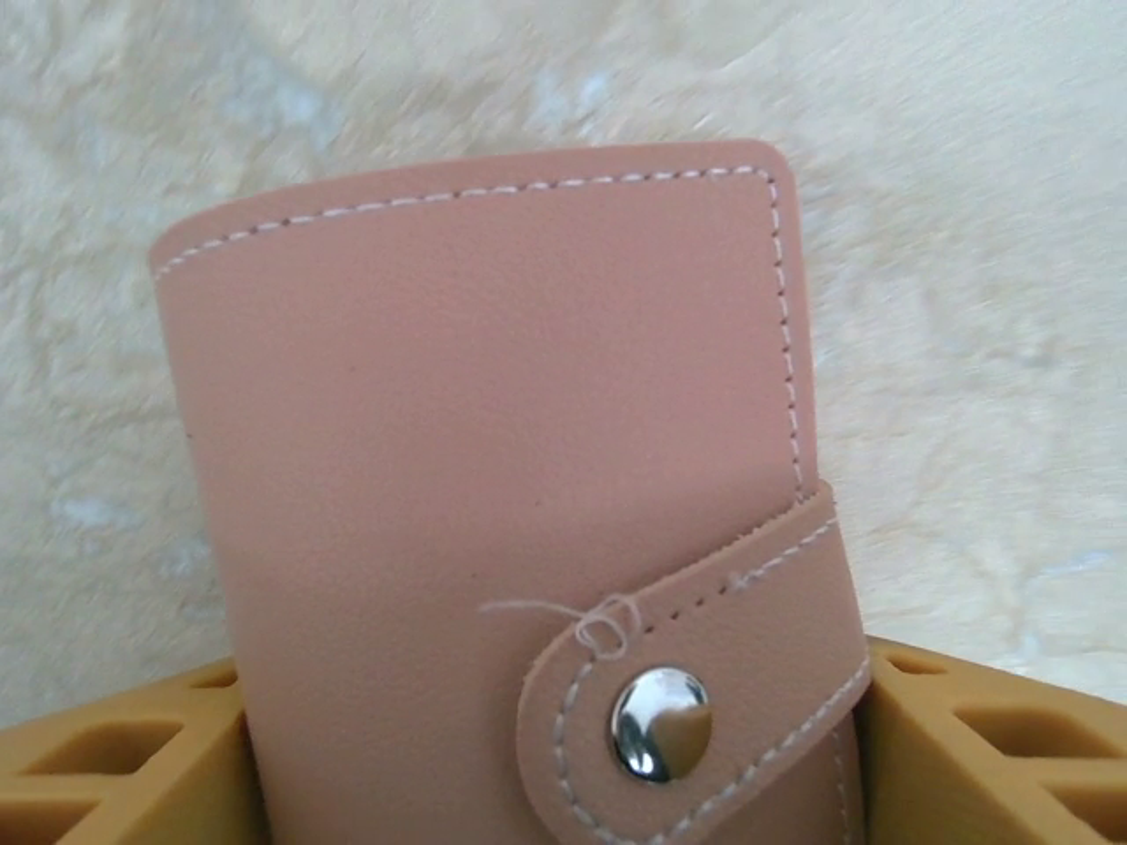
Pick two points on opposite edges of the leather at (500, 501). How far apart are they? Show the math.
Physical span: about 6.2 cm
Opposite edges: (213, 539), (815, 461)
Span in pixels = sqrt((815 - 213)^2 + (539 - 461)^2) = 607 px
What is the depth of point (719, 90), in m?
0.13
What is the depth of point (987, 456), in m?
0.13
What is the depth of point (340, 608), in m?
0.06
